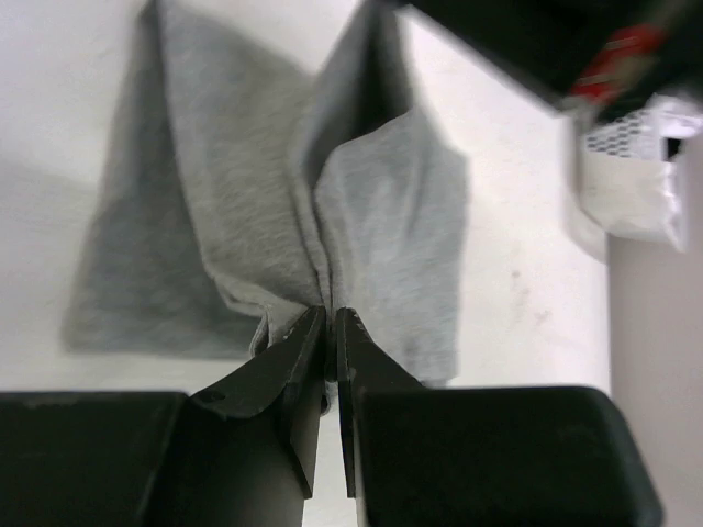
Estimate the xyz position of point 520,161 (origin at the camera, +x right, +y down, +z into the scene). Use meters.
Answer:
(0.196, -0.120, 0.473)

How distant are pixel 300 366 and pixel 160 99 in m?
0.134

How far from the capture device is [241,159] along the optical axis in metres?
0.171

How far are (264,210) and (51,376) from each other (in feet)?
0.318

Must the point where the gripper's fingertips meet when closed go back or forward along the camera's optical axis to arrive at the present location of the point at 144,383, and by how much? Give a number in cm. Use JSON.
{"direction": "forward", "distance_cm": 2.5}

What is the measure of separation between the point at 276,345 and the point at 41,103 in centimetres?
13.2

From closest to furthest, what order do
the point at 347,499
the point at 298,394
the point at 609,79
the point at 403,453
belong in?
the point at 403,453, the point at 298,394, the point at 609,79, the point at 347,499

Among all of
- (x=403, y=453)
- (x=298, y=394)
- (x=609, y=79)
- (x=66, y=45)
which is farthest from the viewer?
(x=66, y=45)

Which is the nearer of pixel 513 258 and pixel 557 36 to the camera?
pixel 557 36

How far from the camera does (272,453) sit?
69mm

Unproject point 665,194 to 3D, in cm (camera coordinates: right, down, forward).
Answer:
(38.9, -9.0, 51.2)

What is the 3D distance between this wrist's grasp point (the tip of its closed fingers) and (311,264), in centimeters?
2.0

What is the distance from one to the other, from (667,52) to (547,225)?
0.449m

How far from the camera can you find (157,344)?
0.160m

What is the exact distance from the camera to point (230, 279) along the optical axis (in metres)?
0.156

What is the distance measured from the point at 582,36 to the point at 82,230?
0.182 m

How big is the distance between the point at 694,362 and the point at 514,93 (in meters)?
0.531

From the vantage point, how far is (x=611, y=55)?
0.375ft

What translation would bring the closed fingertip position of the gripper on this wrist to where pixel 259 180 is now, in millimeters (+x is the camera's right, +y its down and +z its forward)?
(-28, -52, 20)

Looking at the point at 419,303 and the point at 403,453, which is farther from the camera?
the point at 419,303

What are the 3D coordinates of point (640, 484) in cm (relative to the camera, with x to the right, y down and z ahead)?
(2.1, 1.5, 2.9)

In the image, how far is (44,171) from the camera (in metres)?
0.154

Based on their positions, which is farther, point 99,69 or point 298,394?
point 99,69

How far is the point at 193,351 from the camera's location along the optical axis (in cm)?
16.9

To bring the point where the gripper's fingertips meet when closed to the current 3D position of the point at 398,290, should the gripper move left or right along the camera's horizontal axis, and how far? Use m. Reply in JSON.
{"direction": "right", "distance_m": 0.036}

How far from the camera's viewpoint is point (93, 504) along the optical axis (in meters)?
0.029

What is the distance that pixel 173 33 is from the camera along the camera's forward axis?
0.173 m
